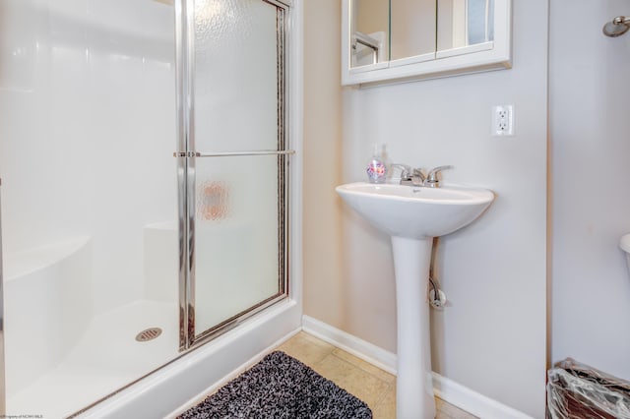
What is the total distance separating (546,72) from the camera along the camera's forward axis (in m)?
1.19

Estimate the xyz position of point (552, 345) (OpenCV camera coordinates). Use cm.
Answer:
(89, 51, 130)

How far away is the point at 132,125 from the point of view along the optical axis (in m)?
2.14

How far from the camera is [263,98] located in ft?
5.70

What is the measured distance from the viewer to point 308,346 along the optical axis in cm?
189

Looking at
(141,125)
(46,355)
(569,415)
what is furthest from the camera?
(141,125)

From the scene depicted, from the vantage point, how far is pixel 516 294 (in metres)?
1.30

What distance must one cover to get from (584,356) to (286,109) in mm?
1639

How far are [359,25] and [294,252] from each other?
121 centimetres

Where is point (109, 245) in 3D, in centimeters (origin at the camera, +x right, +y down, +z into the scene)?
(-124, 22, 211)

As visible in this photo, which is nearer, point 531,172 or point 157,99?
point 531,172

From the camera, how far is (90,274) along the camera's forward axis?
6.47 feet

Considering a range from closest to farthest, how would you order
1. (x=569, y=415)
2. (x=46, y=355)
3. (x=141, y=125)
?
1. (x=569, y=415)
2. (x=46, y=355)
3. (x=141, y=125)

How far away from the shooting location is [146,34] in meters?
2.18

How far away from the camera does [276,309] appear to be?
190cm

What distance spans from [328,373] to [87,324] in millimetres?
1318

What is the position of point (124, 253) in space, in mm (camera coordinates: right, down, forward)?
(-1186, 273, 2172)

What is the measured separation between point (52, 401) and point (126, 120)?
4.96 feet

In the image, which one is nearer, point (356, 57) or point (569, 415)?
point (569, 415)

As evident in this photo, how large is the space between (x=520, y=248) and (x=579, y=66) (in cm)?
65

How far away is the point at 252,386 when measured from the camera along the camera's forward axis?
1542 millimetres

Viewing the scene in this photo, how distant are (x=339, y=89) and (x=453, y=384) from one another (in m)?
1.48

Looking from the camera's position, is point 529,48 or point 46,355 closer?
point 529,48
